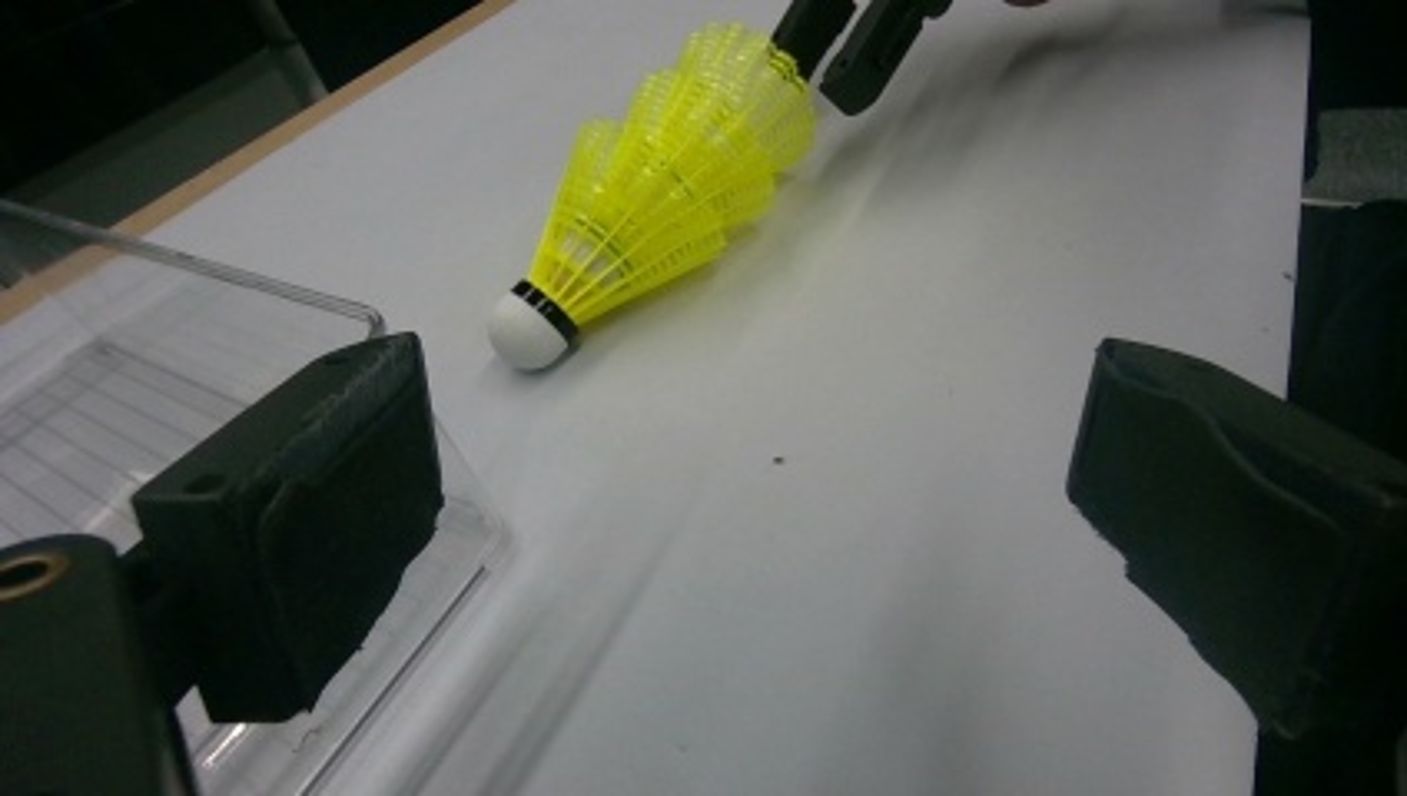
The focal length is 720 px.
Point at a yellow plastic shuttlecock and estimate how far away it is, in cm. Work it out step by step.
Location: (671, 170)
Edge pixels: (487, 330), (794, 70)
Size in the image = √((794 - 487)² + (330 - 70)²) = 402 px
Actual size ≈ 14.7 cm
Depth = focal length × actual size / size in the image = 720 × 14.7 / 402 = 26.3 cm
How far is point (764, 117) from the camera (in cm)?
26.2
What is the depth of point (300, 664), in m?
0.068
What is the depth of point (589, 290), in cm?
24.2
